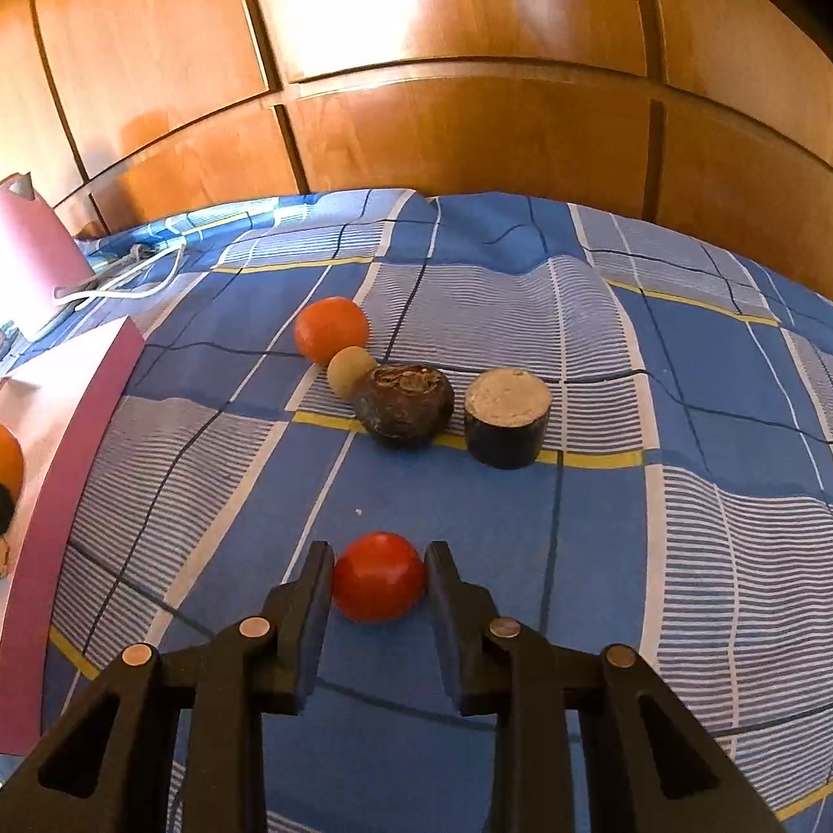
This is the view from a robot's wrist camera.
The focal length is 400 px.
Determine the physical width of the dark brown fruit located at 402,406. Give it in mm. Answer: about 42 mm
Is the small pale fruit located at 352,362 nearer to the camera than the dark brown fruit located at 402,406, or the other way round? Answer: the dark brown fruit
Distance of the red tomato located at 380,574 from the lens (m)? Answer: about 0.111 m
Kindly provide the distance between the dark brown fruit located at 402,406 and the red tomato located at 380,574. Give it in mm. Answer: about 72 mm
